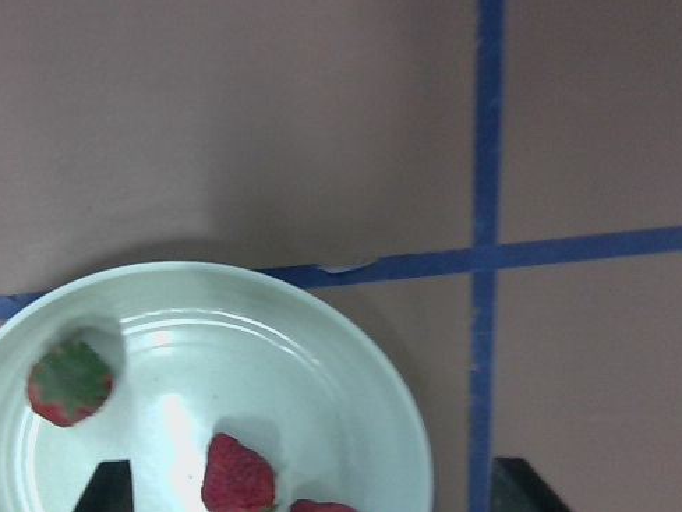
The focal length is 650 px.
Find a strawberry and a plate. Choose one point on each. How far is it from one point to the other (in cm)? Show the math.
Strawberry: at (239, 479), depth: about 27.0 cm
Plate: at (214, 346), depth: about 27.3 cm
Gap across the image: about 5.6 cm
Depth gap = 27.3 - 27.0 = 0.3 cm
Distance = sqrt(gap across the image^2 + depth gap^2) = sqrt(5.6^2 + 0.3^2) = 5.6 cm
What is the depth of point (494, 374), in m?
0.281
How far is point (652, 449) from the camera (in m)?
0.291
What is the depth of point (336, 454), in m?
0.285
